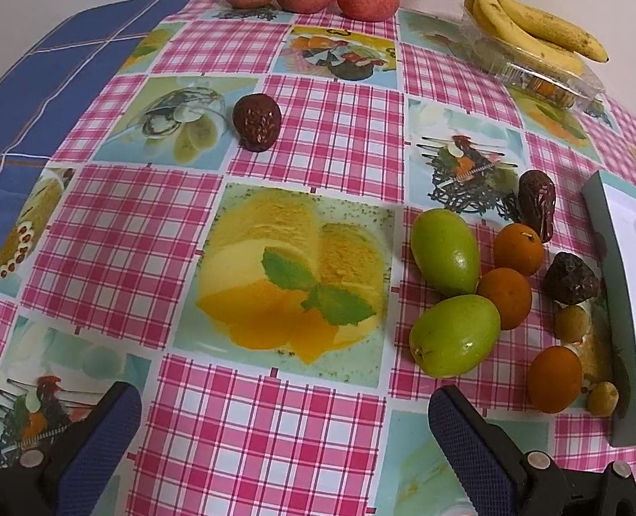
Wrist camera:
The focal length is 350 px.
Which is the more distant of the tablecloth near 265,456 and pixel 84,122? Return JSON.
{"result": "pixel 84,122"}
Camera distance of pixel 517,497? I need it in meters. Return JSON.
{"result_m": 0.054}
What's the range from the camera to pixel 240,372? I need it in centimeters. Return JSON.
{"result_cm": 16.9}
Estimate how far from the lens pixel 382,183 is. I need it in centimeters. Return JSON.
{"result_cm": 23.4}
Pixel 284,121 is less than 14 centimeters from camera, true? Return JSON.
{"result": false}
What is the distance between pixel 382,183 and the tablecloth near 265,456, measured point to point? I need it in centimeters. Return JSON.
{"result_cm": 18.5}
